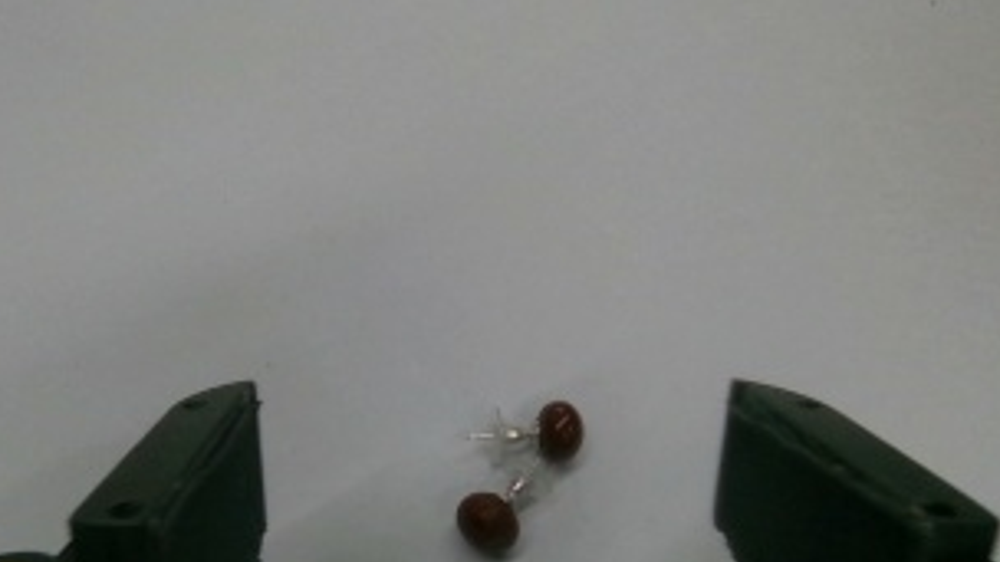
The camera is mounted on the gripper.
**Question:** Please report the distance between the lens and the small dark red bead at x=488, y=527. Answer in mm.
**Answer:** 125 mm

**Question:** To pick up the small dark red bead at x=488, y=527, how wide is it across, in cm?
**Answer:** 1.2 cm

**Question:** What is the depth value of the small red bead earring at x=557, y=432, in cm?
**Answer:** 13.7 cm

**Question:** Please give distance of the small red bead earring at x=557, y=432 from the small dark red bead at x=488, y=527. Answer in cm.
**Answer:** 2.4 cm

